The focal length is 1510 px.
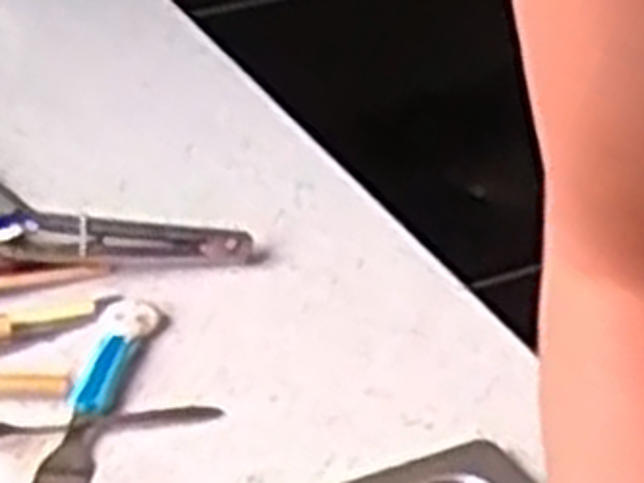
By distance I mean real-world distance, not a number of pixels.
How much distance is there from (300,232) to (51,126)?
228 mm

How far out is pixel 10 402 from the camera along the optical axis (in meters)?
0.689

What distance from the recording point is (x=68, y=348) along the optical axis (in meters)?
0.727

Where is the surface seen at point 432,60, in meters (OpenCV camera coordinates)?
(0.113, -0.186, 1.548)

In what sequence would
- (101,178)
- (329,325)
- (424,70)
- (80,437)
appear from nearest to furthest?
1. (80,437)
2. (329,325)
3. (101,178)
4. (424,70)

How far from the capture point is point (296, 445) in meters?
0.652

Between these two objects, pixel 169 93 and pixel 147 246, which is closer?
pixel 147 246

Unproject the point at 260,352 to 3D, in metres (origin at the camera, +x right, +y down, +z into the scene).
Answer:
(-0.029, 0.052, 0.714)

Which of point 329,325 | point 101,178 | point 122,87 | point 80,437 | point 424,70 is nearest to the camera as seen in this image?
point 80,437

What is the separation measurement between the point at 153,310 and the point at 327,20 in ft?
2.634

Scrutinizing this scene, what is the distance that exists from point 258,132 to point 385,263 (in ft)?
0.629

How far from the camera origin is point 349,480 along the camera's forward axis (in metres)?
0.618

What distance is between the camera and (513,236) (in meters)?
1.527

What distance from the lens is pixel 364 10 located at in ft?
4.987

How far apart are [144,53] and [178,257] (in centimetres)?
28.1

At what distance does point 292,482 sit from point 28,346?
0.560ft

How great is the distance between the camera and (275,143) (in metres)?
0.910

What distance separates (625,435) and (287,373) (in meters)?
0.309

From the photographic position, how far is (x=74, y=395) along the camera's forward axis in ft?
2.309

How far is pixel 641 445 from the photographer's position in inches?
15.82

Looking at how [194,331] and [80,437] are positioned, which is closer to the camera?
[80,437]

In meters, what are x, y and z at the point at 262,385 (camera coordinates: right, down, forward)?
(-0.028, 0.066, 0.691)

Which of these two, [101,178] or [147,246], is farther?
[101,178]
